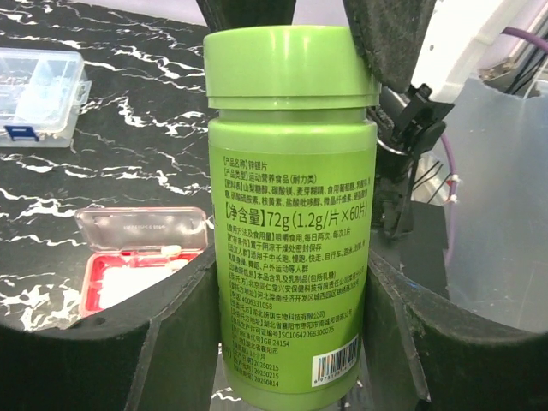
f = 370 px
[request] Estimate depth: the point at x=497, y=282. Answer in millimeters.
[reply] Seen from the camera, the point at x=497, y=282 lies at a depth of 420 mm.
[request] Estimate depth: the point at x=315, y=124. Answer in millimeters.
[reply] Seen from the camera, the point at x=315, y=124 lies at a depth of 86 mm.
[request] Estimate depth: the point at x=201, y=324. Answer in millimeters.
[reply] Seen from the camera, the point at x=201, y=324 lies at a depth of 106 mm.
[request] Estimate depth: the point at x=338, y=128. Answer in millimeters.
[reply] Seen from the camera, the point at x=338, y=128 lies at a depth of 87 mm.
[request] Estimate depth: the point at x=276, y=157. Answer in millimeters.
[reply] Seen from the camera, the point at x=276, y=157 lies at a depth of 87 mm.
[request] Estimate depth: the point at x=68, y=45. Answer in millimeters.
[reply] Seen from the camera, the point at x=68, y=45 lies at a depth of 575 mm.
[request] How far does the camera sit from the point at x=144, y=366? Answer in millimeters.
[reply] The point at x=144, y=366 has a depth from the camera of 68 mm.
